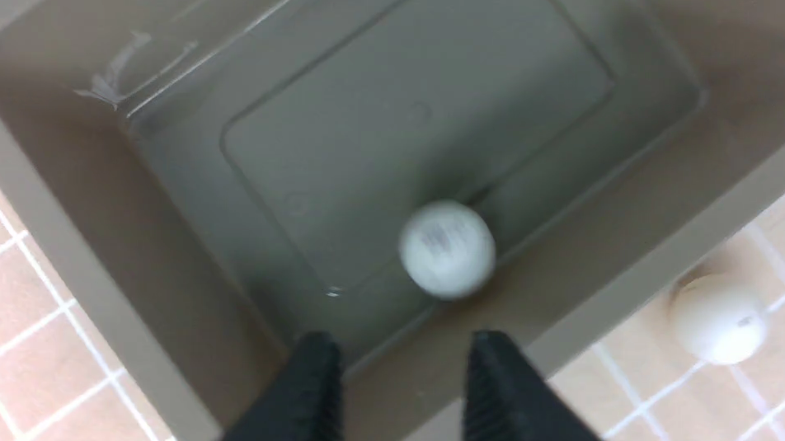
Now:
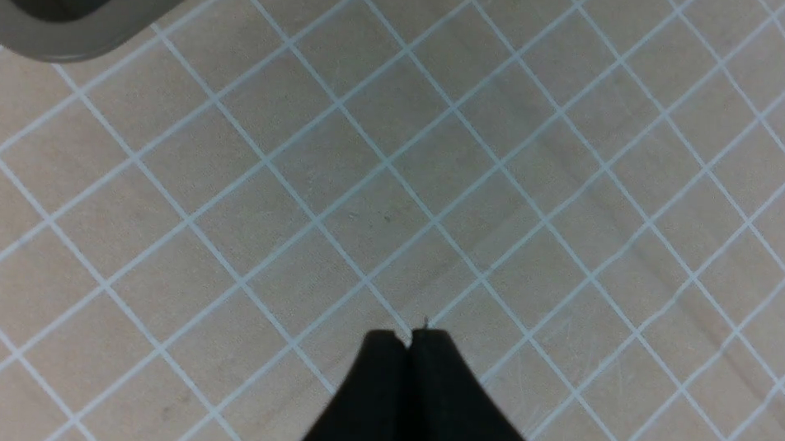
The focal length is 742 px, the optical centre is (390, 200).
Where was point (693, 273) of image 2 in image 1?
out of view
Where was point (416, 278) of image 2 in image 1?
out of view
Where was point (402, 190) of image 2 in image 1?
out of view
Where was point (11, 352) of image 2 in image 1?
out of view
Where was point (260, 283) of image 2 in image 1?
out of view
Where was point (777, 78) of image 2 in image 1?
out of view
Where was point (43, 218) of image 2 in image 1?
out of view
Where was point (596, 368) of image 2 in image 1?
out of view
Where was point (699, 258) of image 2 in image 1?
out of view
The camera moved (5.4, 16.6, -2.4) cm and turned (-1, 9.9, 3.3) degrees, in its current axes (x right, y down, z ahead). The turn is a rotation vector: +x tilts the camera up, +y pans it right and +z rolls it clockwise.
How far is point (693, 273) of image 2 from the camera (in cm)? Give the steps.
In image 1: out of view, so can't triangulate
Depth ≈ 41.5 cm
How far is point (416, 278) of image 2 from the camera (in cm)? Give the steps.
In image 1: out of view, so can't triangulate
Depth ≈ 38.1 cm
